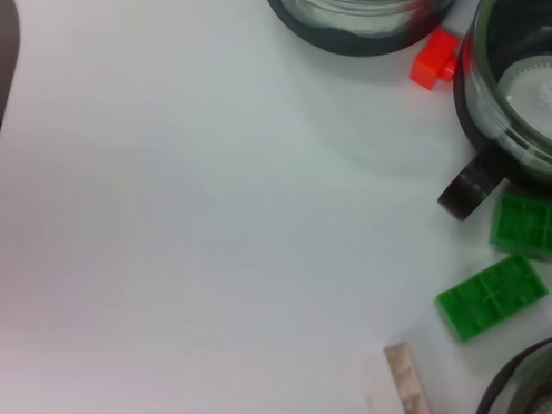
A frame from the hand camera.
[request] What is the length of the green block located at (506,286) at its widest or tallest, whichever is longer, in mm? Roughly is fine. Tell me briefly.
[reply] Around 33 millimetres long.
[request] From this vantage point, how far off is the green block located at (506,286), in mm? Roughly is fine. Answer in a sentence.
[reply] It's 218 millimetres away.
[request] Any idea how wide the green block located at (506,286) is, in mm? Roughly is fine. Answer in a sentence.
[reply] My estimate is 16 millimetres.
